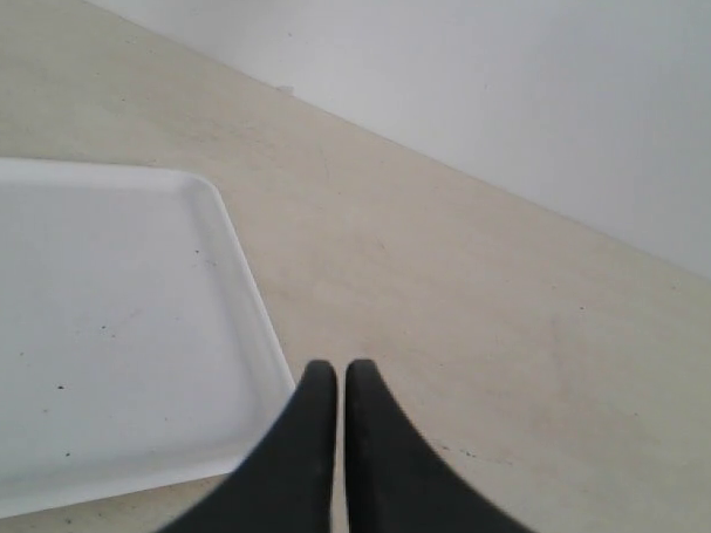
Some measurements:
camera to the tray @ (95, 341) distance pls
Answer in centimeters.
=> 32.3 centimeters.
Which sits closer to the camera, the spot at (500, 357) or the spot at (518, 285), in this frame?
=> The spot at (500, 357).
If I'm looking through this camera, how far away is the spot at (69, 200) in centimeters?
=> 40.5 centimeters.
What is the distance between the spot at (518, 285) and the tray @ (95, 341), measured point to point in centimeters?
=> 34.7 centimeters.
